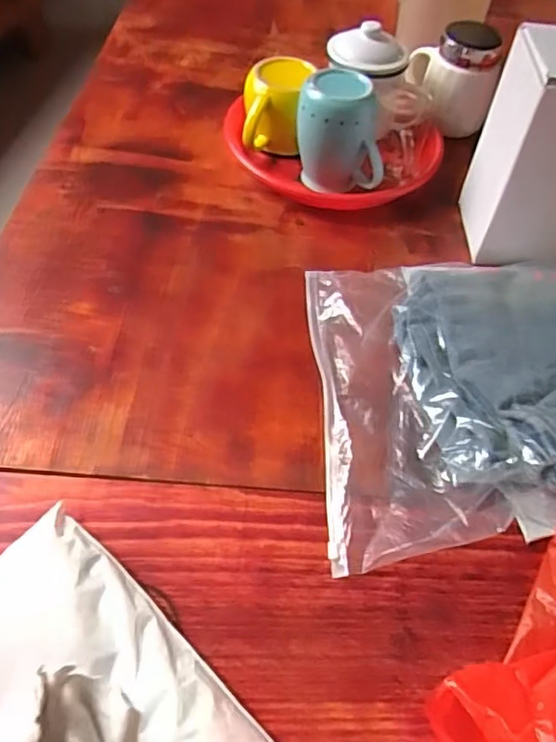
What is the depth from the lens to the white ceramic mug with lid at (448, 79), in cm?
73.8
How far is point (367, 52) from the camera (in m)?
0.657
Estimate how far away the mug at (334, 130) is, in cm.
64.9
